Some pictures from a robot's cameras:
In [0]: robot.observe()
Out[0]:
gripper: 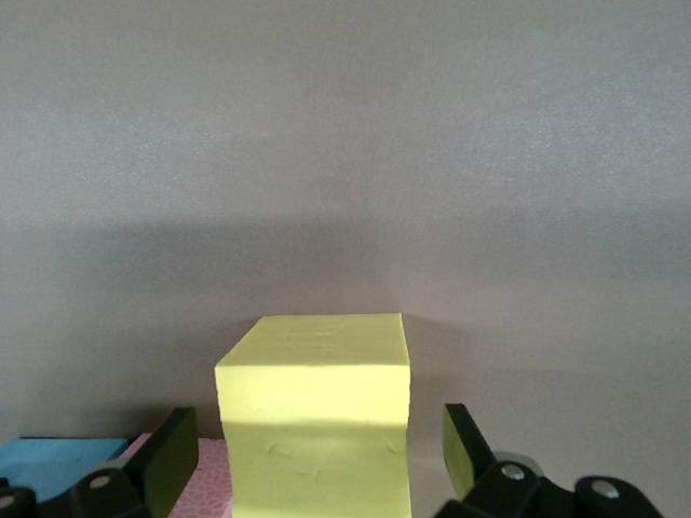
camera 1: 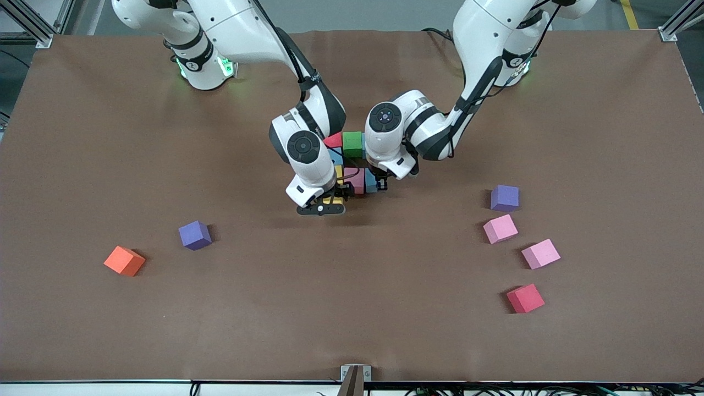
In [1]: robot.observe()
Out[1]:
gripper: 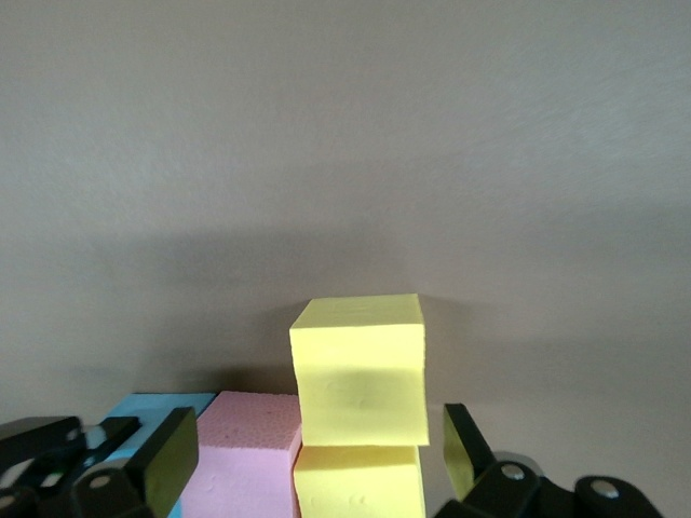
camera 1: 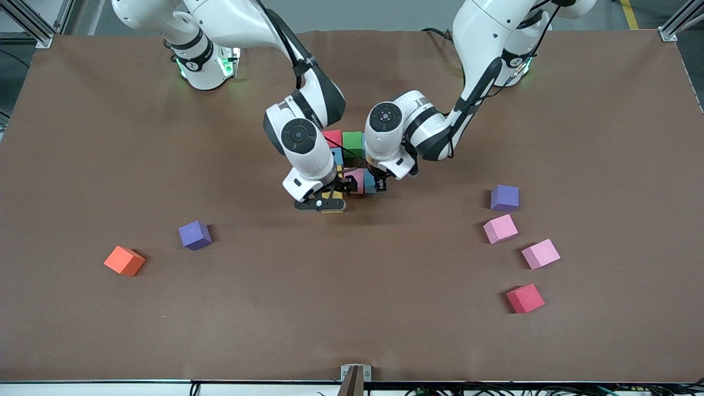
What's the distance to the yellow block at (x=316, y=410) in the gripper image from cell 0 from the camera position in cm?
The range from the camera to the yellow block at (x=316, y=410) in the gripper image from cell 0 is 12.9 centimetres.
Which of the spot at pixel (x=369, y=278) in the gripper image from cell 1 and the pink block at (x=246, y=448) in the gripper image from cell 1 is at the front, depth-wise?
From the camera's viewpoint, the closer of the spot at pixel (x=369, y=278) in the gripper image from cell 1 and the pink block at (x=246, y=448) in the gripper image from cell 1 is the pink block at (x=246, y=448) in the gripper image from cell 1.
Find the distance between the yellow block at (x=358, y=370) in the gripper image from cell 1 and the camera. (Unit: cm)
The yellow block at (x=358, y=370) in the gripper image from cell 1 appears at a camera distance of 18.9 centimetres.
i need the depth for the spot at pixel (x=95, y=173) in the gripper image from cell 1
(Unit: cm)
Looking through the camera, the spot at pixel (x=95, y=173) in the gripper image from cell 1 is about 25.5 centimetres away.
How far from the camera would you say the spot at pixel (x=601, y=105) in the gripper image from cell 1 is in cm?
The z-distance from the camera to the spot at pixel (x=601, y=105) in the gripper image from cell 1 is 21.9 centimetres.
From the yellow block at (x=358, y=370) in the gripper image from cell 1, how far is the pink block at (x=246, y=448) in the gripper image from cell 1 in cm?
The direct distance between the yellow block at (x=358, y=370) in the gripper image from cell 1 and the pink block at (x=246, y=448) in the gripper image from cell 1 works out to 7.1 centimetres.
